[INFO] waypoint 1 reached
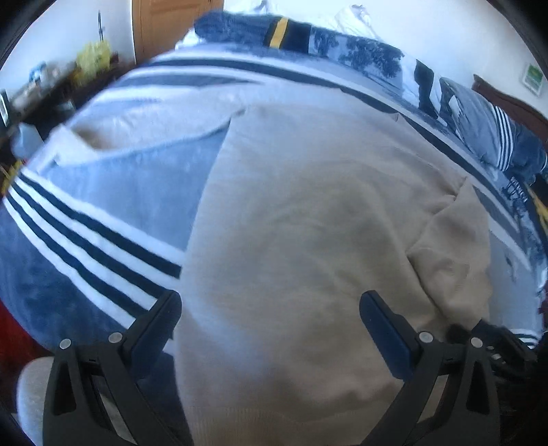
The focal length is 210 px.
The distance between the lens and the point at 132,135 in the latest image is 23.8 centimeters.
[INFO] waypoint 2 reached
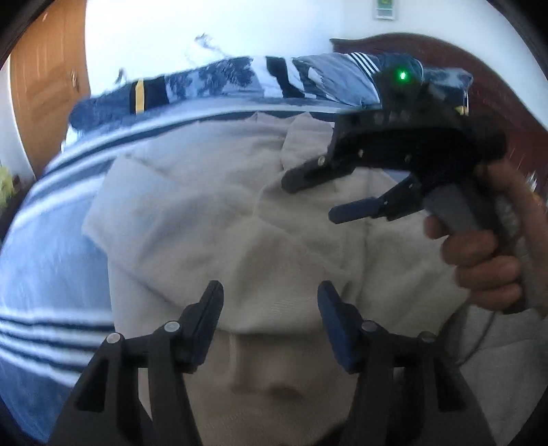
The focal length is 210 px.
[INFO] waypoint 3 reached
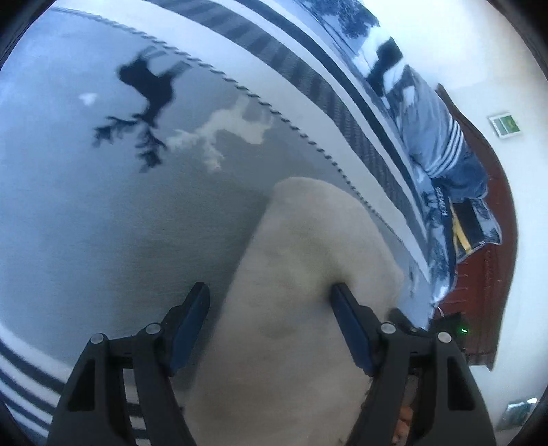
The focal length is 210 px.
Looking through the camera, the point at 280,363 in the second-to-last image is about 13.8 centimeters away.
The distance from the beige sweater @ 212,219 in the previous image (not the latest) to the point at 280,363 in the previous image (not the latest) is 16.3 centimeters.
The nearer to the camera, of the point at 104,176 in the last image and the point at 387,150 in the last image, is the point at 104,176 in the last image.
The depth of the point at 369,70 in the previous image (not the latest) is 61.8 centimeters.
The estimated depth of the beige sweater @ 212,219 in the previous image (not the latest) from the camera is 23.0 centimeters.
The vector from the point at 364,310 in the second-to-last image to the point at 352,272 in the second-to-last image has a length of 4.0 centimeters.
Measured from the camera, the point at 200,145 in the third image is 12.8 centimeters away.
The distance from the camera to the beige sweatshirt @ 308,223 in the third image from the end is 19.7 centimeters.
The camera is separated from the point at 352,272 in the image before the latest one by 19.5 centimeters.
